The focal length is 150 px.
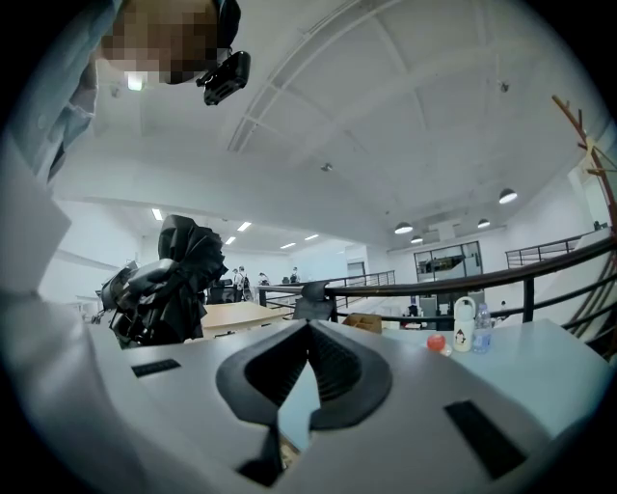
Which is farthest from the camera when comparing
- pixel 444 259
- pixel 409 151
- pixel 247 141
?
pixel 444 259

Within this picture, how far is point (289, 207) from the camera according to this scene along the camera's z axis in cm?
286.9

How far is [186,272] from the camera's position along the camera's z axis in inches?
6.62

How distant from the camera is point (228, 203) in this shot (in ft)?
6.911

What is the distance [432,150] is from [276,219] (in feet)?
12.748

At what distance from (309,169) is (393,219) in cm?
419.5

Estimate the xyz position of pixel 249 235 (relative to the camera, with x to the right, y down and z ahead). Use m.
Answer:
(-2.282, -0.460, 5.123)

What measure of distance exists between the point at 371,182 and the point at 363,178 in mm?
338

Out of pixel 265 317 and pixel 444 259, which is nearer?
pixel 265 317

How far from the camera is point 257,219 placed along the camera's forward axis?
7.979 feet

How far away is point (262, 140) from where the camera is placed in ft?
7.293

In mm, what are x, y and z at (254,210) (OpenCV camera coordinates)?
(-978, -658, 2407)

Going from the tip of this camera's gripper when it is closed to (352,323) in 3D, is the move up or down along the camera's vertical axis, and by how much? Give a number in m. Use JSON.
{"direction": "down", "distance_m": 0.412}

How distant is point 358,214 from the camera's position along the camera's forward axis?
4467 millimetres

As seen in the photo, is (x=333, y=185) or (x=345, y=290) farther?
(x=333, y=185)

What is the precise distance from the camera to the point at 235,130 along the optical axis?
1.757 m

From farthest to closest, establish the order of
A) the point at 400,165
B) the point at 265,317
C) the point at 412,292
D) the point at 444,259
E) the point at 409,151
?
the point at 444,259, the point at 400,165, the point at 409,151, the point at 265,317, the point at 412,292

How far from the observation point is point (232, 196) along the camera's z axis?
216.2 centimetres

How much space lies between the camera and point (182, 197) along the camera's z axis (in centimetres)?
165.1

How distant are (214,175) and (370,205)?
4.469 metres

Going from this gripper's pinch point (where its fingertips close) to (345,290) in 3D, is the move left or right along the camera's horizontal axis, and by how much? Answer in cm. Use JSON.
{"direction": "right", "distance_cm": 28.2}

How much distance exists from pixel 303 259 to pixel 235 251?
258.5cm

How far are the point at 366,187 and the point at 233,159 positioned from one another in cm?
339.2

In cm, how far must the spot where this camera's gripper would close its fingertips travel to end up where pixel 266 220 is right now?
261.1

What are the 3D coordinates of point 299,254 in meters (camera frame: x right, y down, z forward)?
(-0.461, 0.240, 5.805)

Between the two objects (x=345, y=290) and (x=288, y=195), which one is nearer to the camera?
(x=345, y=290)

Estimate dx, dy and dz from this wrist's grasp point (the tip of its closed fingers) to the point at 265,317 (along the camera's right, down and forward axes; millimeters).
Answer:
(-446, 645, 1233)
